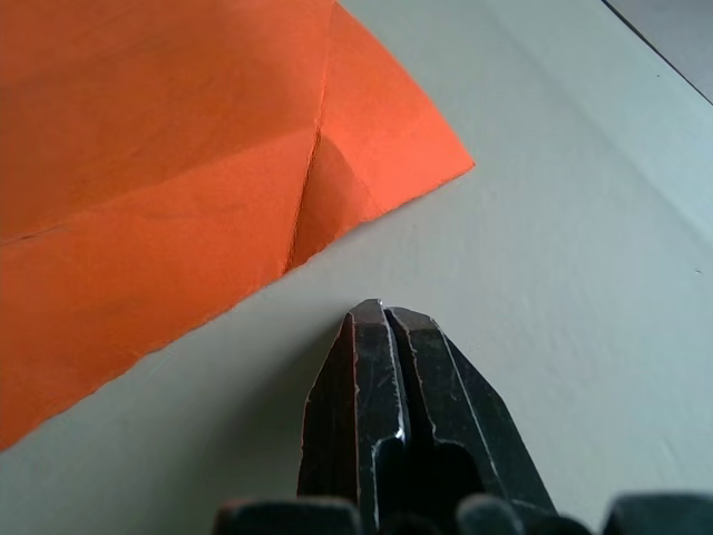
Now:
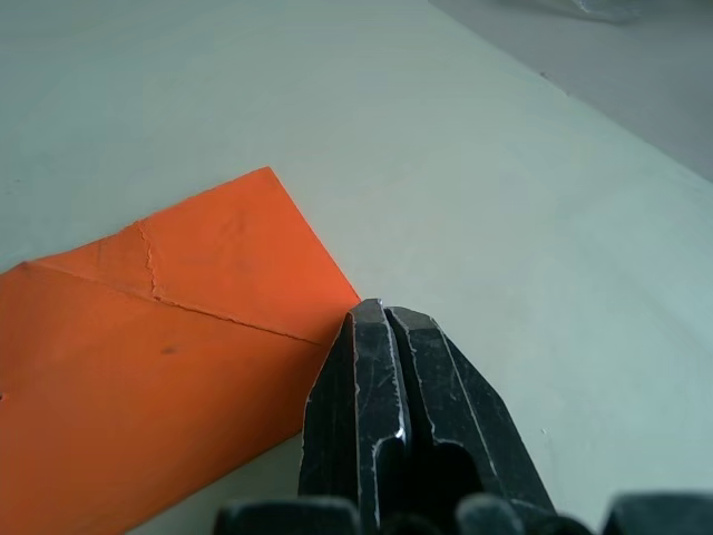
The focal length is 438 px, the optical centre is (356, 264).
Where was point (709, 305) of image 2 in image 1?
out of view
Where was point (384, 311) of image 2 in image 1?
on the gripper
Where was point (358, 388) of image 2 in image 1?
on the gripper
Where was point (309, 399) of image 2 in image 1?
on the gripper
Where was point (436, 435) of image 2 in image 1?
on the gripper
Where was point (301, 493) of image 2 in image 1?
on the gripper
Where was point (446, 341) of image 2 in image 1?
on the gripper
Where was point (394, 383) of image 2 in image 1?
on the gripper
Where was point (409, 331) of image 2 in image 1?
on the gripper
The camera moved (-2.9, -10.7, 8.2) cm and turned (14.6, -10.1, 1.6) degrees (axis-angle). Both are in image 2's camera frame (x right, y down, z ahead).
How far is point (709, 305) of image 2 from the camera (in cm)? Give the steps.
Same point in image 1: out of view, so can't triangulate
Depth by eye ≈ 11.5 cm
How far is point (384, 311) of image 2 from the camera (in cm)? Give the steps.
Same point in image 1: it moves with the camera, so can't triangulate
Depth by eye ≈ 9.4 cm
